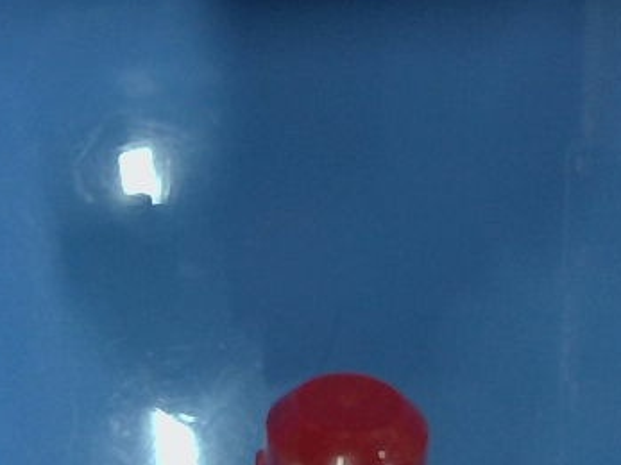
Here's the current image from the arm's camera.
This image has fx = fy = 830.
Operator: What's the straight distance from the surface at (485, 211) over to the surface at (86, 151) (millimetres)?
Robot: 96 millimetres
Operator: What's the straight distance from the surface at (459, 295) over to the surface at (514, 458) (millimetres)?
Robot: 50 millimetres
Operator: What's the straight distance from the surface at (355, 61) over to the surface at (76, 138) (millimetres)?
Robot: 66 millimetres
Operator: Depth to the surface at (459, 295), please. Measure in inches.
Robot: 8.2 inches
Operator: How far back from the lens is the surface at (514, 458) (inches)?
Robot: 8.7 inches
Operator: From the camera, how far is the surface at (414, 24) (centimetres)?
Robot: 19.1 centimetres
